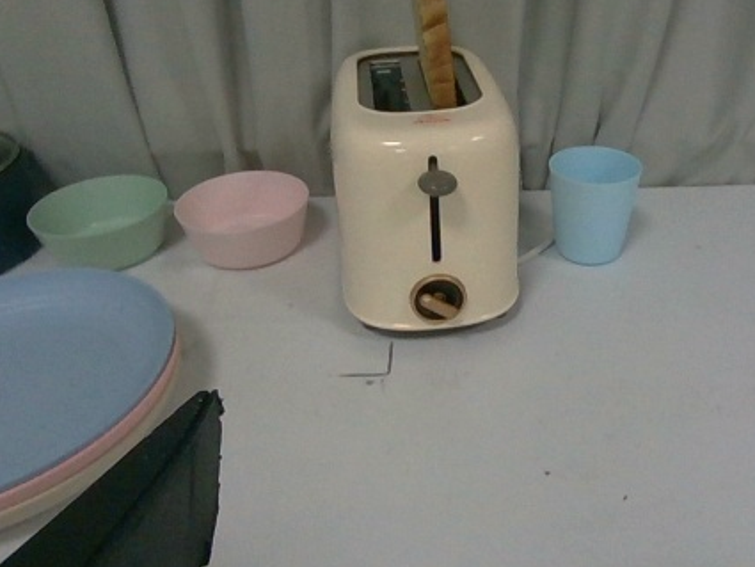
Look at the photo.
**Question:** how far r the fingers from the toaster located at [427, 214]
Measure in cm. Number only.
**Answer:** 36.9

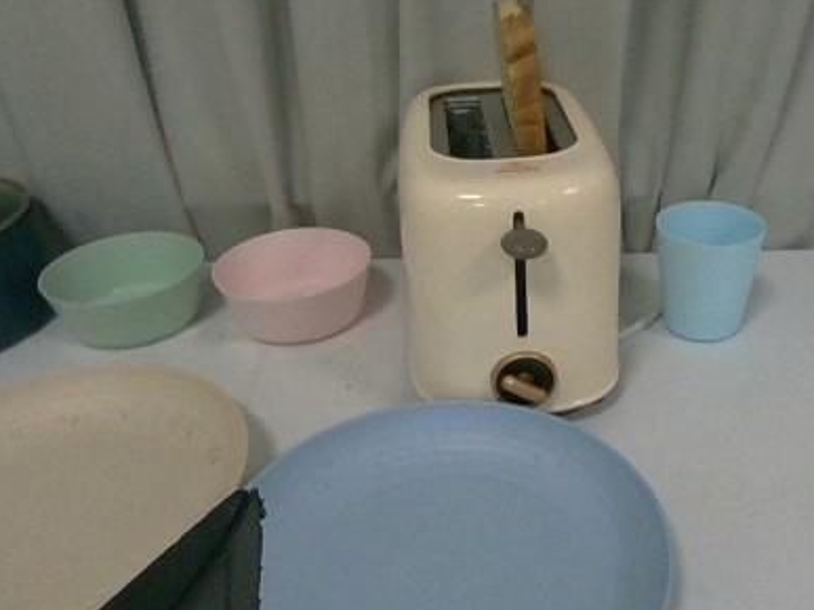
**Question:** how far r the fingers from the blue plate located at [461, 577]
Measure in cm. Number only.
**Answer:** 33.7

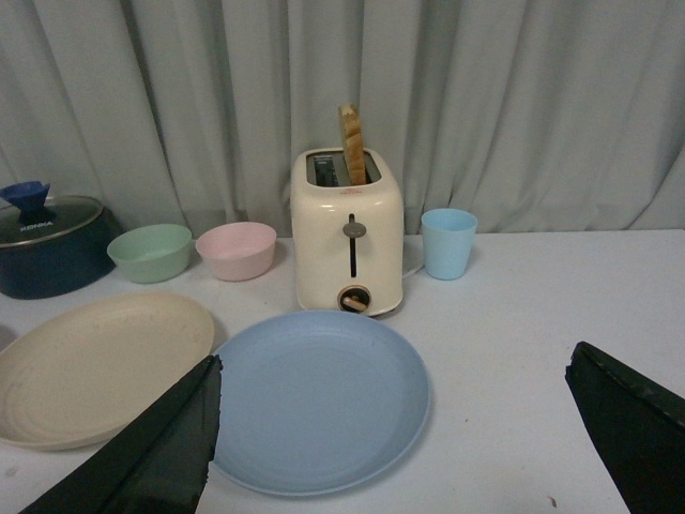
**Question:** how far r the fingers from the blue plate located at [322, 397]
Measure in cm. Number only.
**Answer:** 33.8

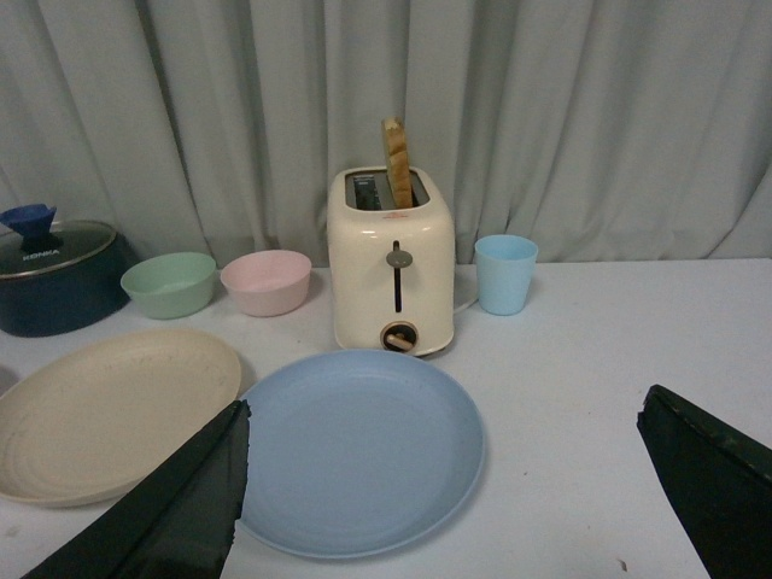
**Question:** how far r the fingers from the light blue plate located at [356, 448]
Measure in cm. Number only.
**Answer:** 33.9

